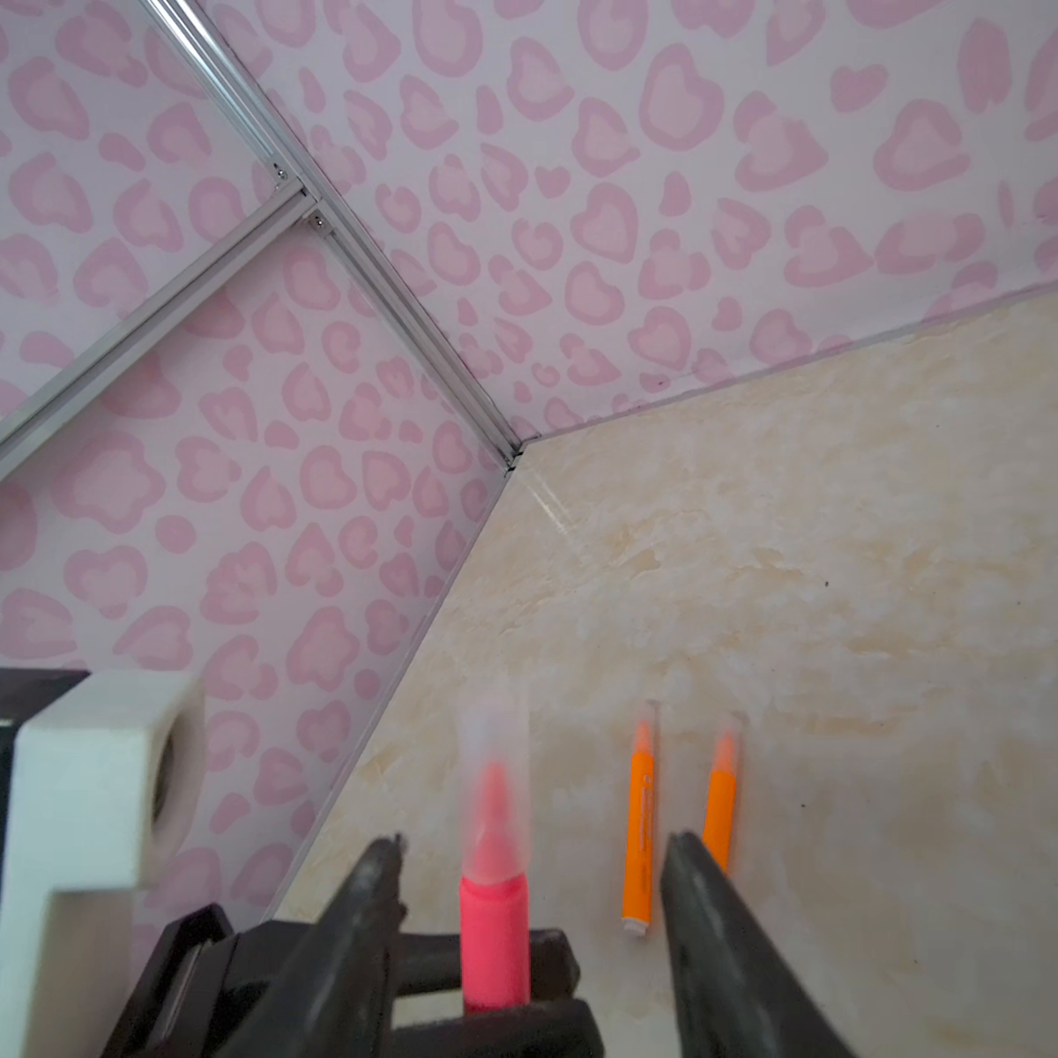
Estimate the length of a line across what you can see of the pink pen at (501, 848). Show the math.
Real size ≈ 1.5 cm
Opposite edges: (461, 849), (530, 848)
Apparent size = √((530 − 461)² + (849 − 848)²) = 69 px
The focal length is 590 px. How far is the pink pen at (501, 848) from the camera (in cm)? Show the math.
Depth = focal length × real size / apparent size = 590 × 1.5 / 69 = 12.8 cm
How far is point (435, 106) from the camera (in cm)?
58.6
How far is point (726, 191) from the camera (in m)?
0.53
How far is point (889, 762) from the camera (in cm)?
31.6
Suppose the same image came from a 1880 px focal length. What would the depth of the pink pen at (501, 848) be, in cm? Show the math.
Depth = focal length × real size / apparent size = 1880 × 1.5 / 69 = 40.9 cm
